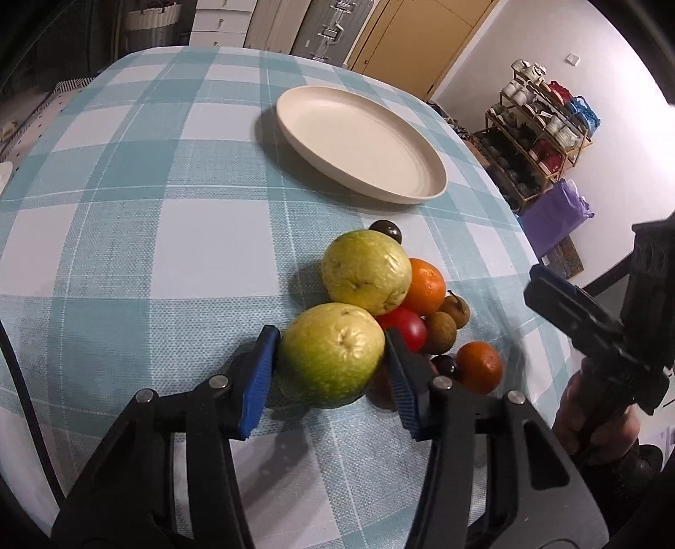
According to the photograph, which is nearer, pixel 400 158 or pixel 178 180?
pixel 178 180

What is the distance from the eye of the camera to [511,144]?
1.51m

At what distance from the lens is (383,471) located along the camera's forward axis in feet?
0.43

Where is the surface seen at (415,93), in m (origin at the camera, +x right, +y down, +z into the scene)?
(0.936, -1.905, 2.315)

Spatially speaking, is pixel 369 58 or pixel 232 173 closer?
pixel 232 173

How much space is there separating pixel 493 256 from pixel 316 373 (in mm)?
320

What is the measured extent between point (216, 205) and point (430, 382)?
186mm

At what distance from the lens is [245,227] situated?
0.19 metres

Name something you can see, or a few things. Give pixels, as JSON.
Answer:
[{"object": "cream plate", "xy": [295, 126]}]

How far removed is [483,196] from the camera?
1.311ft

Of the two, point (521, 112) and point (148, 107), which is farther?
point (521, 112)

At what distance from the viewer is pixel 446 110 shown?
7.459 feet

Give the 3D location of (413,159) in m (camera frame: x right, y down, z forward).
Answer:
(0.117, -0.150, 0.335)

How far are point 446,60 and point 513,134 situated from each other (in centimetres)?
131.8

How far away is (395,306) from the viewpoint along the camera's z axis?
158mm

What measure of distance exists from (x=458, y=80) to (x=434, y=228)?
2902 mm

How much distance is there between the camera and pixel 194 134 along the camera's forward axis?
0.707ft

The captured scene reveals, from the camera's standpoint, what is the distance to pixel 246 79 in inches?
12.29
